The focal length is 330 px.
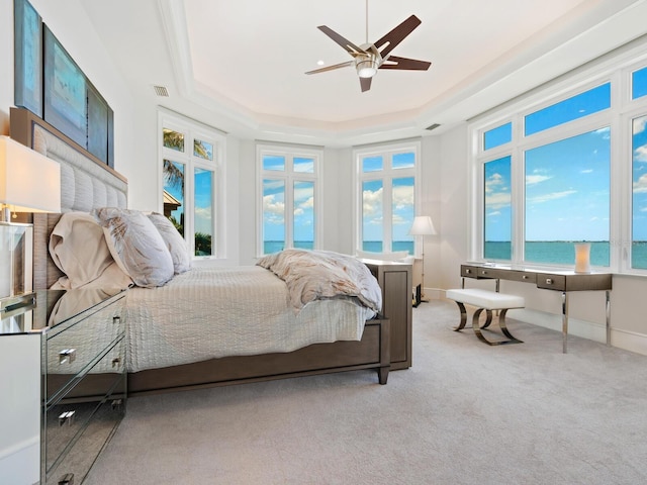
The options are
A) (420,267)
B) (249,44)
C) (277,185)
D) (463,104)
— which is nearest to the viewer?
(249,44)

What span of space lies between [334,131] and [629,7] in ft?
13.6

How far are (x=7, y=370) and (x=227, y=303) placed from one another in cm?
91

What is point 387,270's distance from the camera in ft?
7.89

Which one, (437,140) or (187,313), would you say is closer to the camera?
(187,313)

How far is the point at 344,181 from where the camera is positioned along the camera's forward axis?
21.5 feet

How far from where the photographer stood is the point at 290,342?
1968 millimetres

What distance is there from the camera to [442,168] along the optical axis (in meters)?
5.73

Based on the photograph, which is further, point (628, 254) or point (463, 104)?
point (463, 104)

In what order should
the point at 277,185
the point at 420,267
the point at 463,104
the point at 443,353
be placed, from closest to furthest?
the point at 443,353, the point at 463,104, the point at 420,267, the point at 277,185

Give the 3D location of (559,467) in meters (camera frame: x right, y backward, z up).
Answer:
(0.99, -1.40, -0.94)

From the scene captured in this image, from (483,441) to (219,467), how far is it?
3.96 ft

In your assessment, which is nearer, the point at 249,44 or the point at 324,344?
the point at 324,344

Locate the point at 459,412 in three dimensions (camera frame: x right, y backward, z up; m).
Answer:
(0.76, -1.85, -0.95)

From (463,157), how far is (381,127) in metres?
1.43

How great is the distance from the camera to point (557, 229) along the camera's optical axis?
3.90m

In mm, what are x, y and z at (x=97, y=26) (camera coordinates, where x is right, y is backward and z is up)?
(-1904, -2814, 1819)

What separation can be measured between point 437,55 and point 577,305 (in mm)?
3173

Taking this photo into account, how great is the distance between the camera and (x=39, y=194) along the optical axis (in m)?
1.33

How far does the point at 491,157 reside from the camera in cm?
479

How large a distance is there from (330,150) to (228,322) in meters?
5.25

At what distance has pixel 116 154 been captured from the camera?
11.2 ft

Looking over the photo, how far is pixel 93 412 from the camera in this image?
1.38 metres
